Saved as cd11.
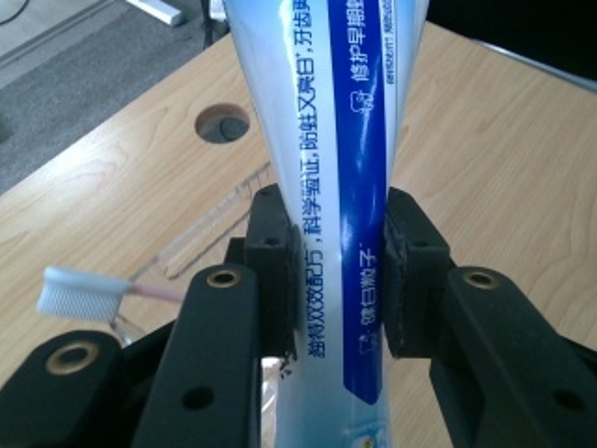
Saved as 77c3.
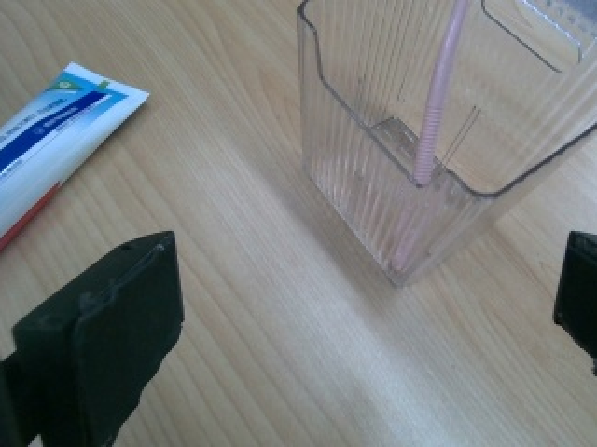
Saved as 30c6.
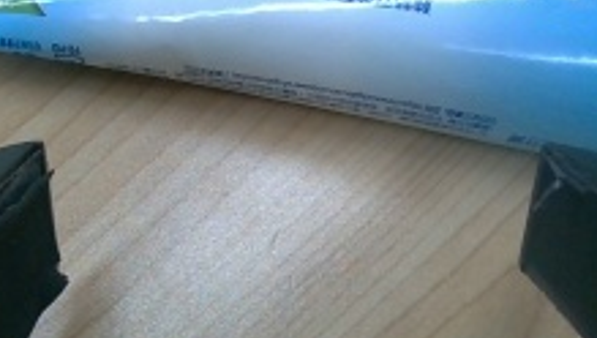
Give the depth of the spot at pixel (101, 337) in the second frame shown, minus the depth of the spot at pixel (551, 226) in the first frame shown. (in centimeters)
-24.3cm

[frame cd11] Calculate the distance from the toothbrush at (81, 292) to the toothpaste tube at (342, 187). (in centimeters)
approximately 10.5cm

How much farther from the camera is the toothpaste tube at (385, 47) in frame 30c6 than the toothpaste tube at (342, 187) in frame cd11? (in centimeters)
3.2cm

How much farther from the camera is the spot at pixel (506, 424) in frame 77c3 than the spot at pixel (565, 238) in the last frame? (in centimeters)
9.7cm

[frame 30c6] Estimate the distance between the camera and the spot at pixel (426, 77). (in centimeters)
approximately 12.1cm

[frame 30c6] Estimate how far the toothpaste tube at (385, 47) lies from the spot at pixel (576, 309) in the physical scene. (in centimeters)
approximately 5.9cm

